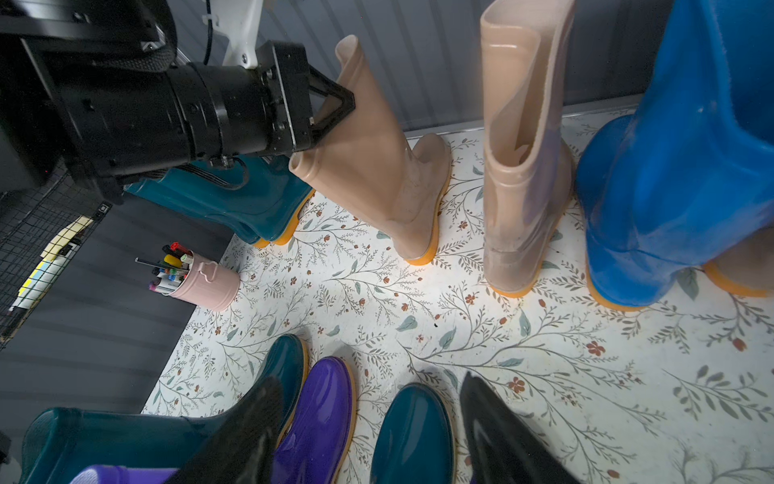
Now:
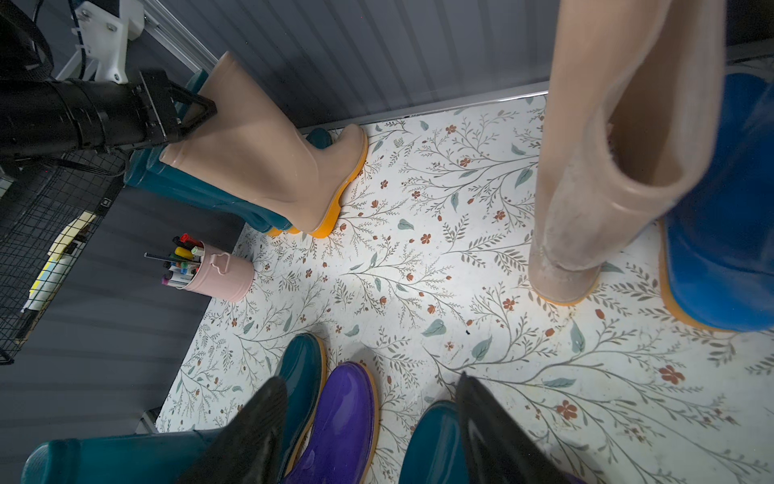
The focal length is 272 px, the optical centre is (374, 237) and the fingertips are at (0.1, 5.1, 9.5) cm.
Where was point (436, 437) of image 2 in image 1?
[405, 417]
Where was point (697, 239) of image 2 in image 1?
[601, 234]
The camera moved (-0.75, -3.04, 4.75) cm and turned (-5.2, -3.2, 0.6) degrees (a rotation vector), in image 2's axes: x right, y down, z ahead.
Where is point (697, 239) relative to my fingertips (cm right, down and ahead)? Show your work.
Match in image 1: (601, 234)
Lens distortion: small
With the camera's turn undone = (601, 234) rotated by (5.2, 3.2, -0.6) degrees = (629, 206)
Shift in x = 629 - 697 = -68 px
Pixels from centre = 629 - 374 = 255 px
Depth = (focal length × move right - pixels from centre × move ahead) / shift = (272 × (-0.75) - 255 × 4.75) / (-68) = (-204 - 1211.25) / (-68) = -1415.25 / (-68) = 20.8 cm
Right of the camera = (x - centre x) × depth / focal length = (697 - 374) × 20.8 / 272 = 24.7 cm
Down from the camera = (y - centre y) × depth / focal length = (239 - 237) × 20.8 / 272 = 0.2 cm
Offset = (right, down, depth) - fingertips = (24.7, 0.2, 20.8) - (0.1, 5.1, 9.5) = (24.6, -4.9, 11.3) cm
Between the fingers? no
